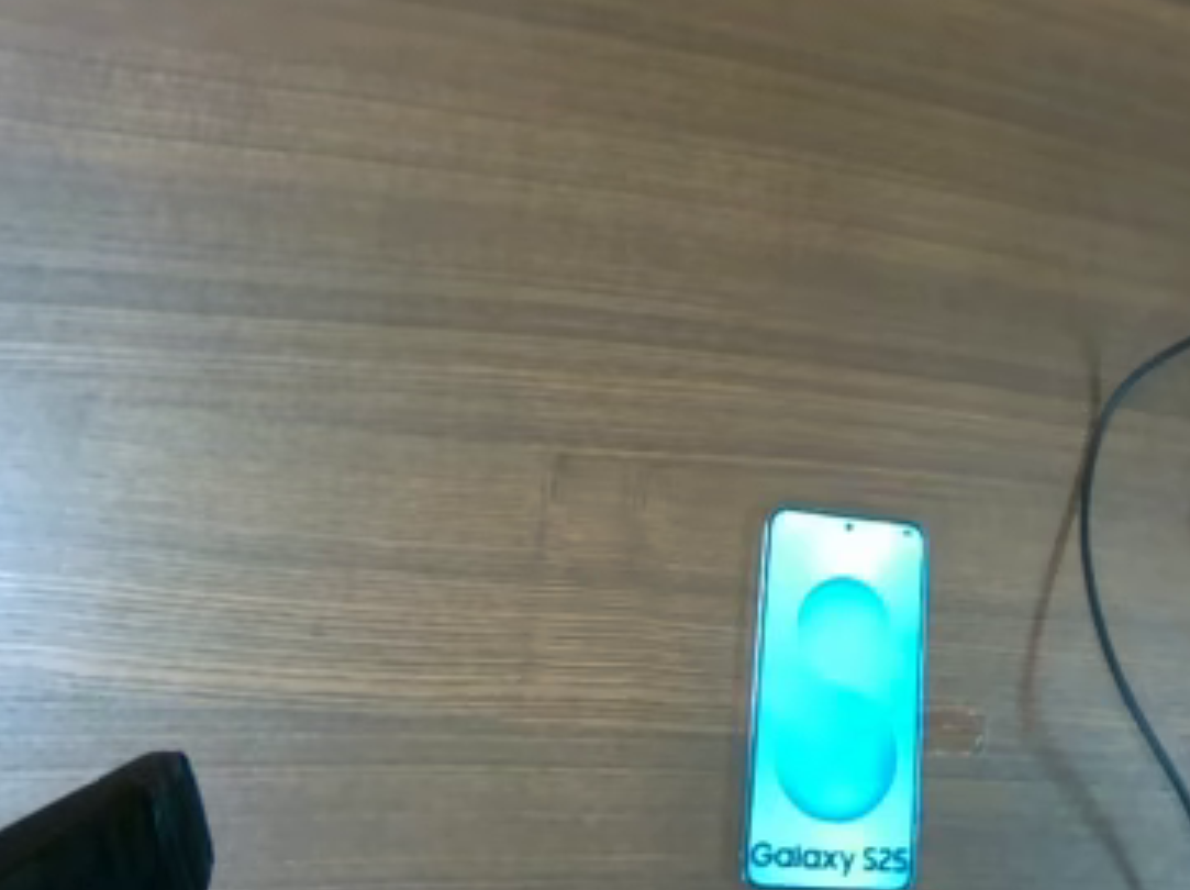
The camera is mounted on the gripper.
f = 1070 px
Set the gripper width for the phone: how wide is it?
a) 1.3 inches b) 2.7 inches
b
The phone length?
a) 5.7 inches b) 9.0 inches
a
